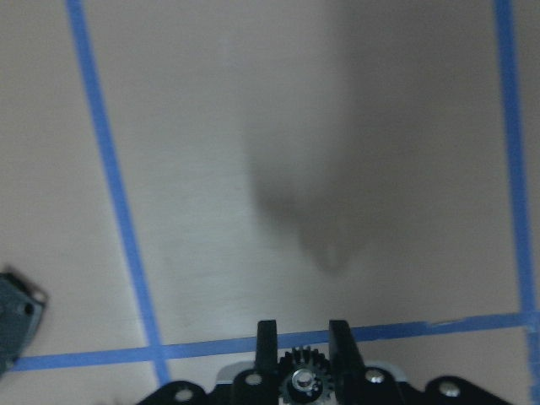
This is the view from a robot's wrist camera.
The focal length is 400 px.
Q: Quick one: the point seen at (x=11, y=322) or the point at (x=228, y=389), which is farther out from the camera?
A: The point seen at (x=11, y=322).
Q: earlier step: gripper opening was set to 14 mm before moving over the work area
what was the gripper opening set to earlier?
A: it was set to 14 mm.
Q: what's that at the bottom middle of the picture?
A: a black robot gripper
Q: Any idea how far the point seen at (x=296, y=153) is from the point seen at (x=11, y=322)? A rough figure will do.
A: ~22 centimetres.
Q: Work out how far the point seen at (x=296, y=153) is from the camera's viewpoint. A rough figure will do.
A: ~23 centimetres.
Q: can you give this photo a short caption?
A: gripper over a taped-off surface
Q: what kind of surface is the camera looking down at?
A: it's a plain, smooth greyish-beige surface marked with lines of blue tape.
